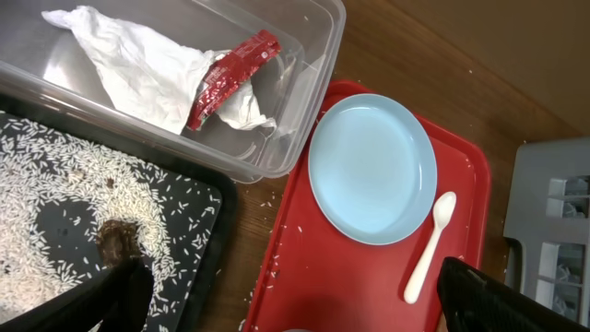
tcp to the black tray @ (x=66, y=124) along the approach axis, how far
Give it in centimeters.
About 19.2 centimeters.
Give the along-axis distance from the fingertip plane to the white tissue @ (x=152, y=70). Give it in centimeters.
23.4 centimeters ahead.
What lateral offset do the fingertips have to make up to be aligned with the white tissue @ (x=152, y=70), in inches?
About 5.5 inches left, I think.
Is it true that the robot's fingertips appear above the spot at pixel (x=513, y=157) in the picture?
No.
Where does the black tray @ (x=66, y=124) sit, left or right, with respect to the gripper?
Left, as far as I can tell.
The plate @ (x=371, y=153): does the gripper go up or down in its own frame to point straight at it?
The gripper should go down.
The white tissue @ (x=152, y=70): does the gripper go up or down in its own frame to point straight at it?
Shift up.
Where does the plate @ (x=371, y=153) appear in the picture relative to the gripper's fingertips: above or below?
The plate @ (x=371, y=153) appears above the gripper's fingertips in the picture.
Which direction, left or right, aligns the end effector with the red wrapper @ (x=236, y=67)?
Should be left.
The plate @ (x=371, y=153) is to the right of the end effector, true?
Yes.
